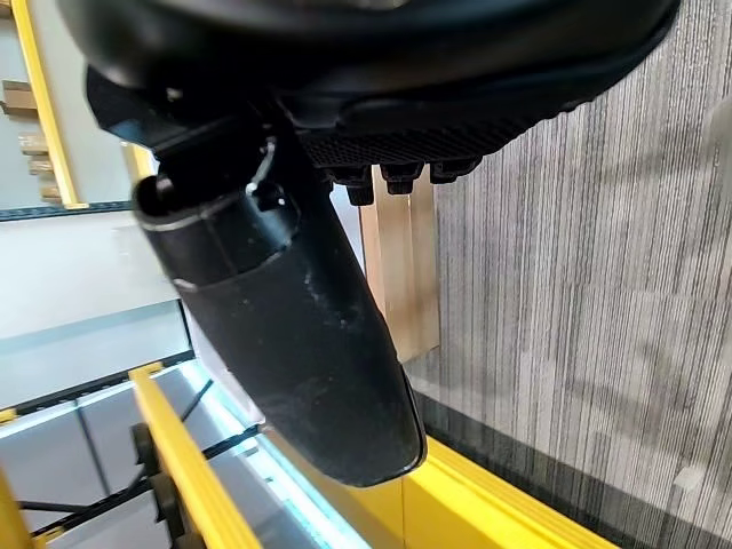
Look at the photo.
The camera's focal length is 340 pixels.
Tell me which of the spot at pixel (281,223) and the spot at pixel (619,512) is more distant from the lens.

spot at pixel (619,512)

Find the real distance, not the image one, between the spot at pixel (318,222) and the spot at pixel (565,151). Give it in centimeters. Roughly is fine. Leave out the unit.

72

Tell me the distance between the camera and the spot at pixel (565,151). Give it in centimeters. Roughly is fine. Leave out the unit.

63

Where along the depth axis is the spot at pixel (650,205), counting from the camera (centimeters)? Roughly is fine. Leave out the unit.

55

Depth of the spot at pixel (633,129) from the viewer (centimeters)? Roughly is fine. Leave out the unit.

55

What's the depth to the spot at pixel (581,458) (centimeters)? Roughly is fine. Leave out the unit.

69

Estimate the distance from the camera to the spot at pixel (318,222). Give it in centimeters. Roughly is fine. Leave out the unit.

7

